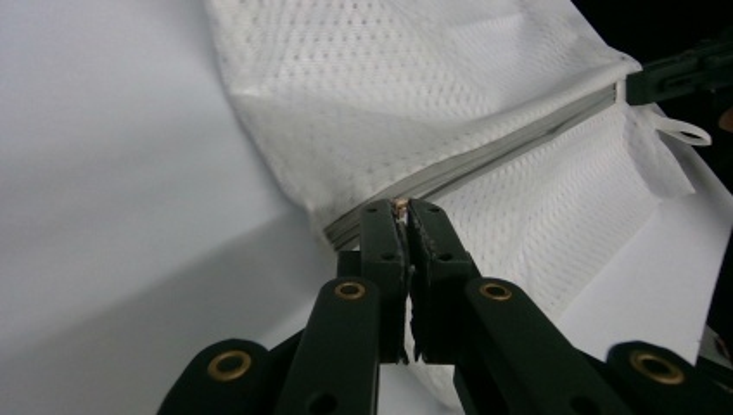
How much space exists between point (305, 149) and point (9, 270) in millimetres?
90

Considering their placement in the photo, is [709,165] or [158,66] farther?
[709,165]

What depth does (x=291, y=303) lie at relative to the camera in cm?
12.5

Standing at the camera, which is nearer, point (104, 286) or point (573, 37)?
point (104, 286)

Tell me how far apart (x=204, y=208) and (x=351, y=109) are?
0.080 metres

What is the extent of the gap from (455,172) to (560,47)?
0.651 ft

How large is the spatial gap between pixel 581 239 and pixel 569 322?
5.4 cm

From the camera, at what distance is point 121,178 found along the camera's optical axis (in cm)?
11.6

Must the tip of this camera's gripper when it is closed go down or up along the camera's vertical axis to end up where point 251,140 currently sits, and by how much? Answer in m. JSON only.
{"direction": "up", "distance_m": 0.031}

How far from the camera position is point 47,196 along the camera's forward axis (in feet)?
0.345

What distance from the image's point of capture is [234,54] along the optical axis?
0.468 ft

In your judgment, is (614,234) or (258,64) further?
(614,234)

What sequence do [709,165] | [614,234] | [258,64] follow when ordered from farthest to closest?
[709,165]
[614,234]
[258,64]

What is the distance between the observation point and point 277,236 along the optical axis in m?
0.132

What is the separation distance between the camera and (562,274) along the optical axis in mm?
195

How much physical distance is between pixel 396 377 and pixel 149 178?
0.102 meters

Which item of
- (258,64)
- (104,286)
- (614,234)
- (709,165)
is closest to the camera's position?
(104,286)

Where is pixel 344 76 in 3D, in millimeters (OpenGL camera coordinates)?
(-10, 61, -175)

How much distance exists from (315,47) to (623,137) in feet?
0.822

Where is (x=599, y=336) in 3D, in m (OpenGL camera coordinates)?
(0.119, -0.066, -0.190)

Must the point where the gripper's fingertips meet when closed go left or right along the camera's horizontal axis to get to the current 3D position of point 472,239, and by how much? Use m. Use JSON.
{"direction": "right", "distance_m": 0.039}

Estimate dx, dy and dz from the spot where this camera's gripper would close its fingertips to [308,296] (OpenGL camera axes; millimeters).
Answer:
(-30, -23, -15)

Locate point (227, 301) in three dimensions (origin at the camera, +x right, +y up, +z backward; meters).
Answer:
(-0.043, -0.029, -0.116)

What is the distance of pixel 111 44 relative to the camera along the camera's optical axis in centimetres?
13.1

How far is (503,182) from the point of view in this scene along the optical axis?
0.642 ft

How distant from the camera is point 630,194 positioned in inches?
10.26

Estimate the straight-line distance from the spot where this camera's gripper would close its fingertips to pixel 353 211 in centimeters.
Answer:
2.1
